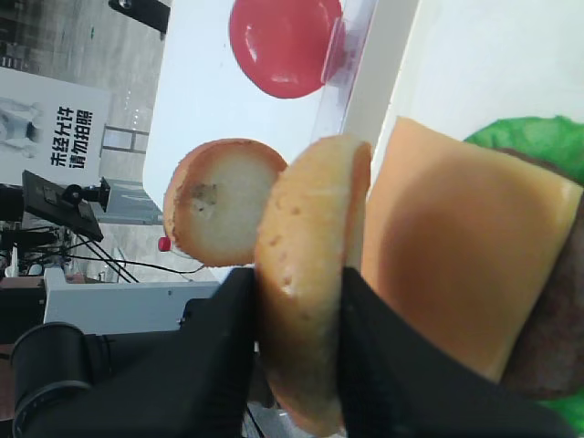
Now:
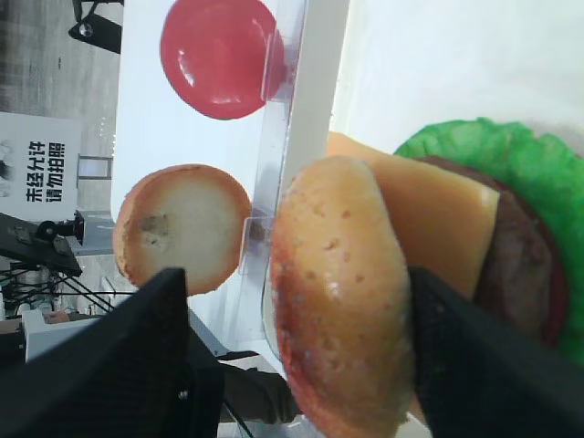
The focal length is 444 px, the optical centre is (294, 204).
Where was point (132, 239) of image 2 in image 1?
[182, 204]
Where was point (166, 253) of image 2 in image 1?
[211, 221]
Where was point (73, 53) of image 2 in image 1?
[107, 24]
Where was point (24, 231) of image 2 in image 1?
[51, 192]
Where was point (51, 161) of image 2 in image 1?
[78, 127]
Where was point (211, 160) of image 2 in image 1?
[254, 138]
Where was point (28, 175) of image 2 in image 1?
[55, 139]
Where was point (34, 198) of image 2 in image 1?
[58, 162]
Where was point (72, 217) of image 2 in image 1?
[98, 184]
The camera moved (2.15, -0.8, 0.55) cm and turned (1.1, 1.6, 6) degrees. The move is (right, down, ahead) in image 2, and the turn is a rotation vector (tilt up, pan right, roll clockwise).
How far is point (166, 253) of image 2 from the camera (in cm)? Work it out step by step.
In image 1: (211, 221)
Lens distortion: small
With the camera's turn undone = (211, 221) rotated by (-1.1, -1.6, -6) degrees = (201, 239)
Disparity in x = 201 − 166 = 35 px
Pixels from centre = 201 − 294 = -93 px
Depth = (focal length × move right − pixels from centre × move ahead) / disparity = (444 × 2.15 − (-93) × 0.55) / 35 = (954.6 − (-51.15)) / 35 = 1005.75 / 35 = 28.7 cm
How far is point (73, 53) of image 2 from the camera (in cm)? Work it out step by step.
In image 1: (107, 24)
Lens distortion: small
With the camera's turn undone = (107, 24) rotated by (-1.1, -1.6, -6) degrees = (76, 53)
Disparity in x = 76 − 73 = 3 px, too small to triangulate
Depth ≈ 451.9 cm
